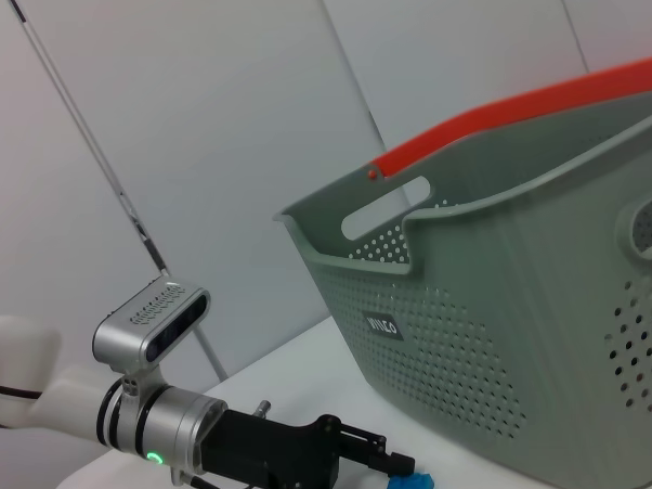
ok so the point at (x=139, y=360) and the point at (x=364, y=356), which one is further away from the camera in this shot
Reply in plain English.
Of the point at (x=139, y=360) and the point at (x=364, y=356), the camera is farther from the point at (x=364, y=356).
How far from the camera would you say the point at (x=148, y=416) is? Reply in plain English.
The distance from the camera to the point at (x=148, y=416) is 486mm.
What's the range from the camera to the point at (x=236, y=330)? Reply in plain English.
In this image, the depth of the point at (x=236, y=330) is roughly 897mm.
How far from the point at (x=148, y=416) is the point at (x=139, y=360)? Reply in plain English.
The distance of the point at (x=139, y=360) from the point at (x=148, y=416) is about 54mm.
i need the depth for the point at (x=572, y=99)
Reply in plain English.
In camera coordinates, the point at (x=572, y=99) has a depth of 573mm.
